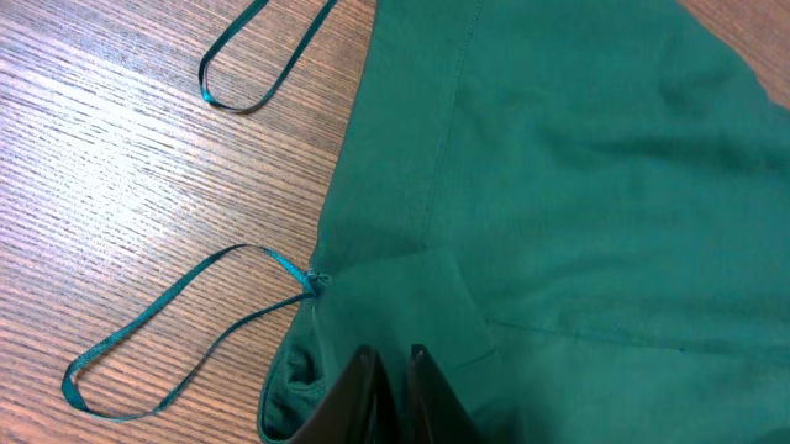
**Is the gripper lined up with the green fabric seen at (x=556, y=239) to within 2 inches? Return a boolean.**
False

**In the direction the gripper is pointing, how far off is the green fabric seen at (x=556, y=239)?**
Around 85 millimeters

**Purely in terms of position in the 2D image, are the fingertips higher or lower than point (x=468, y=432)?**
Higher

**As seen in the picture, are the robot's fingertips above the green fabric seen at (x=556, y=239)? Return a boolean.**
False

